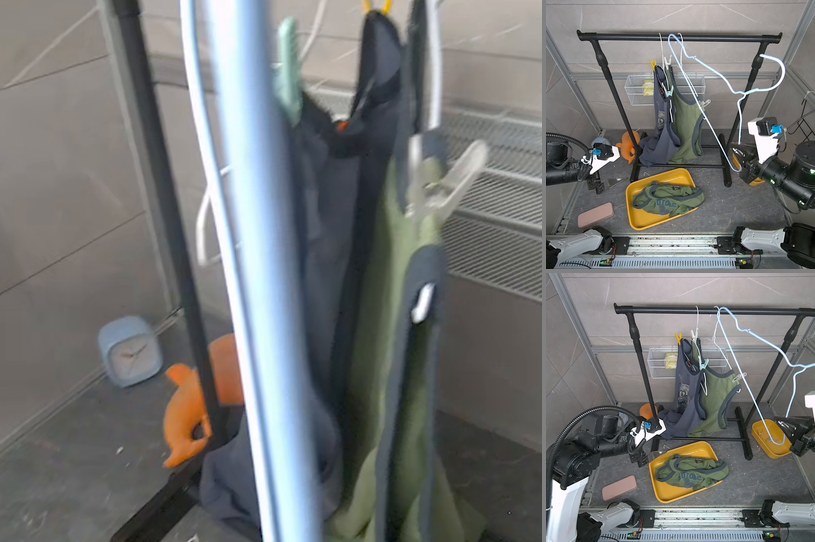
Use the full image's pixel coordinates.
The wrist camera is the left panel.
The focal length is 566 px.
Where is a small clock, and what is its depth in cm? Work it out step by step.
Pixel: (130, 351)
Edges: (119, 317), (140, 382)
Span in pixels = √((140 - 119)² + (382 - 317)²) = 68 px
True span ≈ 10.7 cm
Distance = focal length · true span / span in pixels = 566 · 10.7 / 68 = 89.1 cm
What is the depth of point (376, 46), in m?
0.503
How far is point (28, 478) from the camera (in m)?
0.820
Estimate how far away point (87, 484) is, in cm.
80.7
